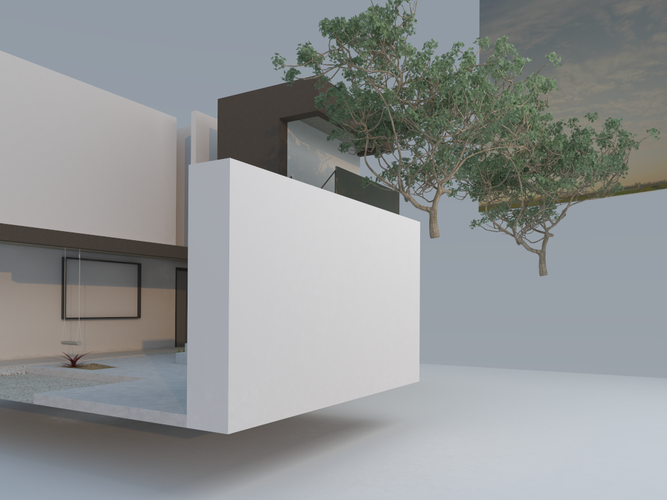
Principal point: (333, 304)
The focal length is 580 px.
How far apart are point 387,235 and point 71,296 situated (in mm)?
7644

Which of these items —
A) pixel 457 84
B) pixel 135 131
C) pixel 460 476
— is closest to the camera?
pixel 460 476

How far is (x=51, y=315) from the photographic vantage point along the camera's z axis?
38.2 ft

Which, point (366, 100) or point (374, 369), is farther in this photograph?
point (366, 100)

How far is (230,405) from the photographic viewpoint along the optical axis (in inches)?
194

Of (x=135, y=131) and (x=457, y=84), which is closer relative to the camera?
(x=457, y=84)

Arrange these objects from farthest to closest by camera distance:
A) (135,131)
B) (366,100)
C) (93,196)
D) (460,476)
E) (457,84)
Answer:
1. (135,131)
2. (93,196)
3. (366,100)
4. (457,84)
5. (460,476)

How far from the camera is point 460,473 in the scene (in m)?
6.00

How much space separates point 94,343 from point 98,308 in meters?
0.76

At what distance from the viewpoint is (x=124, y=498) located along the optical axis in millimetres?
5164

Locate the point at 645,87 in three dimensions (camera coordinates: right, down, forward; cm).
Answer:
(1003, -697, 1847)

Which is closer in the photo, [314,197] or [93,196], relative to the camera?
[314,197]

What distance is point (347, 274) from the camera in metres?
6.65

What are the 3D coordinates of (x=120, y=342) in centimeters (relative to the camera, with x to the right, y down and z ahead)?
(-485, 87, 1307)

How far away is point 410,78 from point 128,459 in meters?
7.06

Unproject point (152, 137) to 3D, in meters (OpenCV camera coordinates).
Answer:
(-4.37, -4.03, 13.85)

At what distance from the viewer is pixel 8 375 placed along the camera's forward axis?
8842 mm

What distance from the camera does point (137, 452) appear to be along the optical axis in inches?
268

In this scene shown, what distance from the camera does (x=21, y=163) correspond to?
11.1m

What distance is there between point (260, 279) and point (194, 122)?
10.1 meters

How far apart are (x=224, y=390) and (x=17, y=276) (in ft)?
26.5

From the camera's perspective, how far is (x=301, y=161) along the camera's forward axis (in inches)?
513

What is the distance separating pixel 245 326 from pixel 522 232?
12.4 meters
